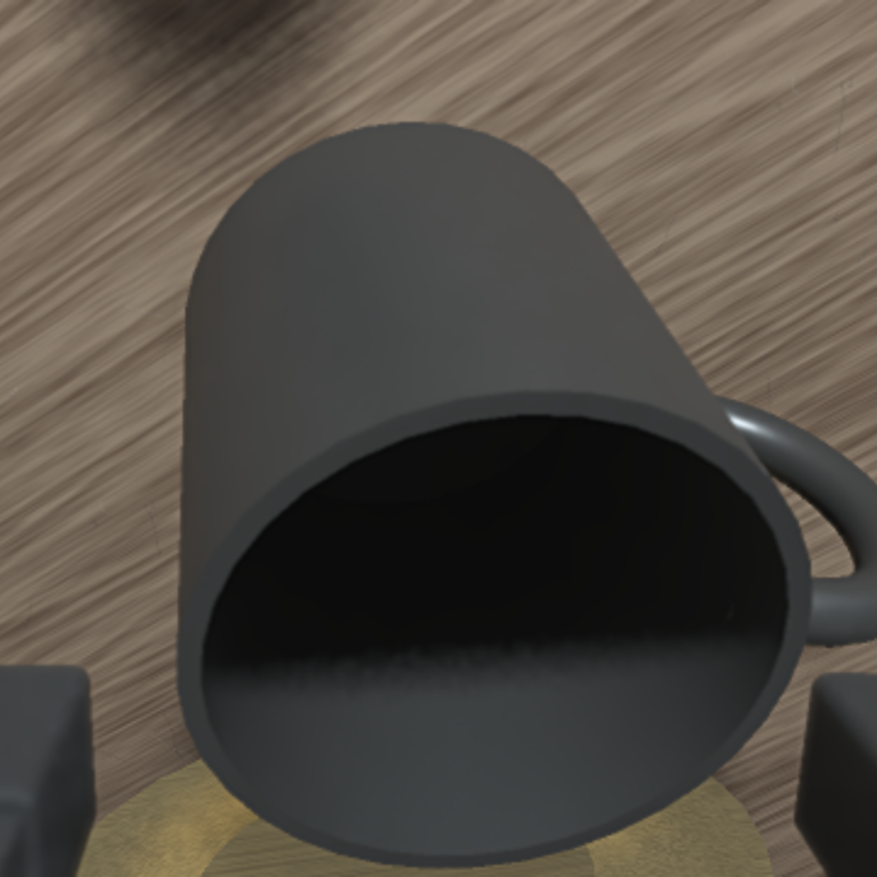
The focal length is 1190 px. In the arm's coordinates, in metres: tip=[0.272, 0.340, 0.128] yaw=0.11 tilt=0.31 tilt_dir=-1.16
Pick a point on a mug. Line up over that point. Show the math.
Mug: at (481, 554)
Where the gripper would land: (322, 193)
Offset right in the picture ≈ 0.028 m
Offset up in the picture ≈ -0.064 m
Picture right, in the arm's axes = (cos(yaw), sin(yaw)) = (cos(0.11), sin(0.11)) = (0.994, 0.110)
Picture up, in the arm's axes = (-sin(yaw), cos(yaw)) = (-0.110, 0.994)
Move = offset right · picture right + offset up · picture up = 0.028 · (0.994, 0.110) + (-0.064) · (-0.110, 0.994) = (0.035, -0.061) m
Target = tip + move = (0.272, 0.340) + (0.035, -0.061) = (0.307, 0.279) m
Distance to move = √(0.035² + (-0.061)²) = 0.070 m
Lined up before the move (within 0.02 m)? 0.070 ≥ 0.02, so no
